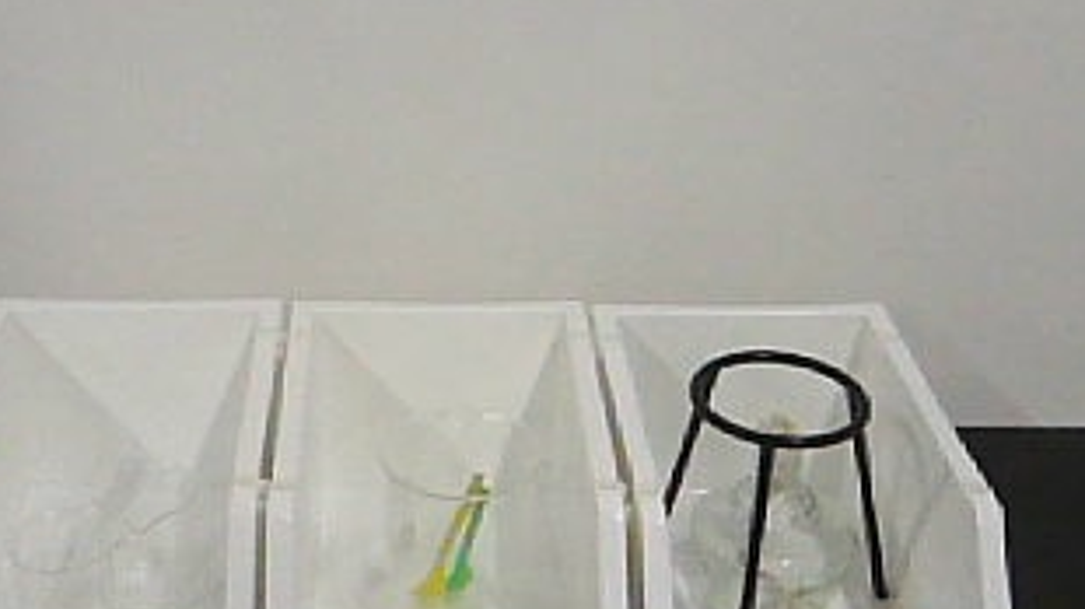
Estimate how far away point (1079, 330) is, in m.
0.99
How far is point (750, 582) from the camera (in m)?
0.83
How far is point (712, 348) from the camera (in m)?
0.89
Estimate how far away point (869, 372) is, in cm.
87.6
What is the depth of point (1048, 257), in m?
0.97
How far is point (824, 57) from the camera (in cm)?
91.1
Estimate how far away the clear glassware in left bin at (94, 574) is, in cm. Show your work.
Real size ≈ 8.5 cm
Opposite edges: (8, 574), (180, 574)
Apparent size = 180 - 8 = 172 px
Focal length ≈ 1720 px
Depth = focal length × real size / apparent size = 1720 × 8.5 / 172 = 85.0 cm
